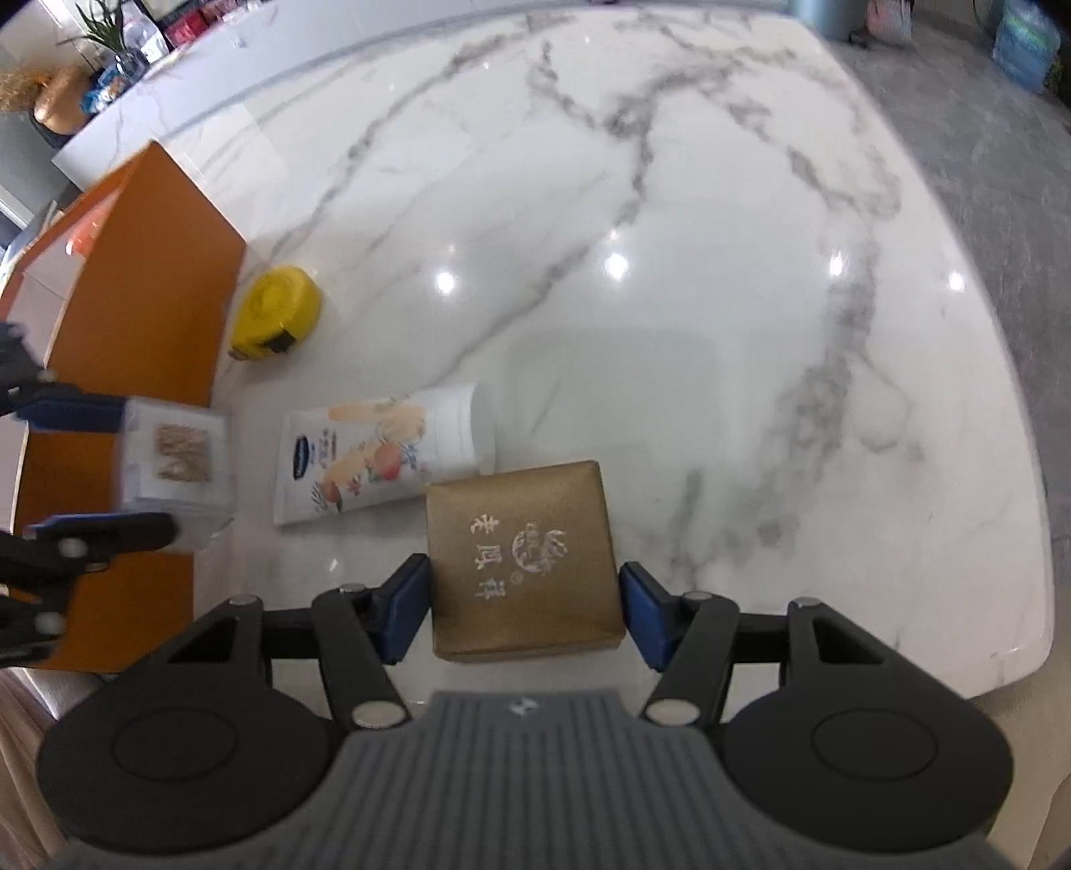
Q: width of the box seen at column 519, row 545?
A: 4.9cm
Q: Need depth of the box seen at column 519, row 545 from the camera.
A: 13.4cm
